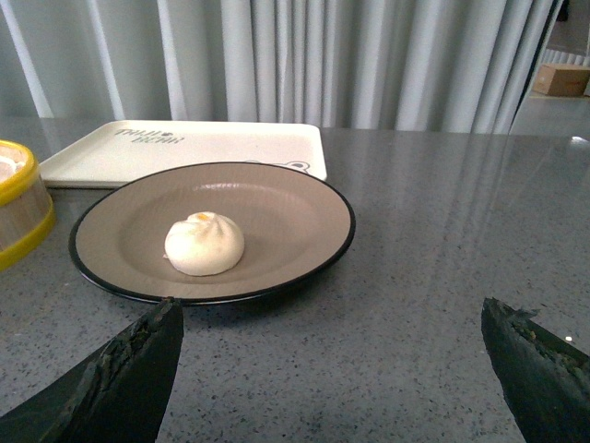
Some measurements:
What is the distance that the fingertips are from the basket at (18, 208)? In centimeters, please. It measures 33.9 cm.
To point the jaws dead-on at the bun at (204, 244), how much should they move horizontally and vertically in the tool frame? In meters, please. Move the gripper 0.073 m left and 0.071 m down.
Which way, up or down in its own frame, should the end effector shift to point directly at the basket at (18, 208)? It's down.
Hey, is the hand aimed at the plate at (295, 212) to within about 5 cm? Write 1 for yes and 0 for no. 0
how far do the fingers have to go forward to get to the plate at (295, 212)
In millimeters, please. Something like 230 mm.
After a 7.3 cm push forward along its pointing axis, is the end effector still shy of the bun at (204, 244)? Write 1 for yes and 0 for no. 1
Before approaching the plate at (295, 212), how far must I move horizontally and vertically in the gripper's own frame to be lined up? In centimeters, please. Shift 0.9 cm left and 9.2 cm down.
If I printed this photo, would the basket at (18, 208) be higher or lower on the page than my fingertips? The basket at (18, 208) is higher in the photo.
